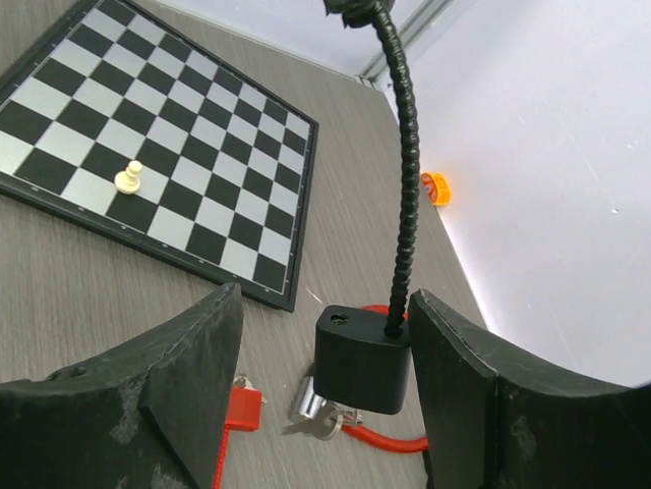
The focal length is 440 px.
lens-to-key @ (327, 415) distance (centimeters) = 42
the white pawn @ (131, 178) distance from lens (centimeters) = 39
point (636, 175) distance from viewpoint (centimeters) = 57
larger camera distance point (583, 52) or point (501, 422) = point (583, 52)
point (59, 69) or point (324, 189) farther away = point (324, 189)
